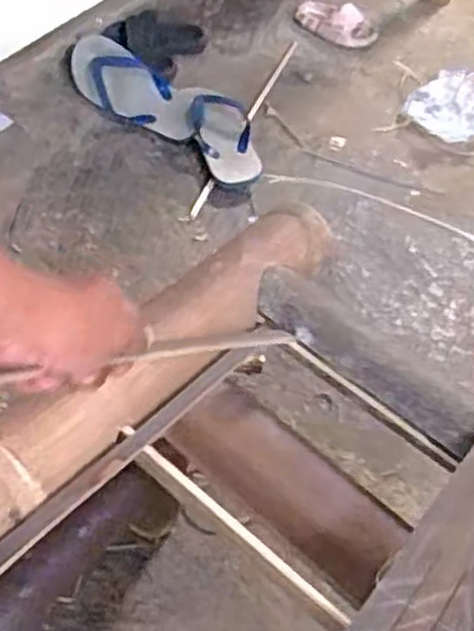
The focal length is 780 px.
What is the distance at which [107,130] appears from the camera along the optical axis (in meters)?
1.368

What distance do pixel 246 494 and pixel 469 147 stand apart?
969 mm

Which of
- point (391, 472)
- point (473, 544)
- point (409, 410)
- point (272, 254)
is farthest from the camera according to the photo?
point (391, 472)

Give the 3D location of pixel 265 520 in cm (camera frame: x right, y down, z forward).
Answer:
(2.2, 16.2, 63.8)

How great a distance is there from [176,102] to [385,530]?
0.936 metres

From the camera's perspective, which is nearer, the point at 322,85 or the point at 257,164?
the point at 257,164

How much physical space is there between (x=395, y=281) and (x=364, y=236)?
0.098m

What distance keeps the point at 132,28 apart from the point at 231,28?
0.204 metres

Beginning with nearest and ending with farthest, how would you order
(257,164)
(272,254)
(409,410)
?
(409,410) → (272,254) → (257,164)

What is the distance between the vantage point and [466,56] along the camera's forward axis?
161.6 cm

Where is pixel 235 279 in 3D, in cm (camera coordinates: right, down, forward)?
(-0.1, -3.3, 69.5)

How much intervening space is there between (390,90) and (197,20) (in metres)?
0.437

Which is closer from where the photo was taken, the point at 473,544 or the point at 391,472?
the point at 473,544

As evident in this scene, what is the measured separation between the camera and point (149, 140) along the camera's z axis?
1.350 m

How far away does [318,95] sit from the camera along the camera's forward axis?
1.469 m

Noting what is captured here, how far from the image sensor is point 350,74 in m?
1.529

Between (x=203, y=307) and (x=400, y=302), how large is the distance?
22.28 inches

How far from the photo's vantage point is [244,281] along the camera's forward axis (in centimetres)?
69.4

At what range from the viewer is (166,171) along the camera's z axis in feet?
4.337

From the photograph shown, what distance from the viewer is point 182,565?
0.903 metres

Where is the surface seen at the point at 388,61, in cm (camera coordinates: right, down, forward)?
(30.3, -50.7, 153.0)

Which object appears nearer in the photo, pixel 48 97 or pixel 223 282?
pixel 223 282

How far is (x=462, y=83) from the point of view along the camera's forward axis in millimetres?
1421
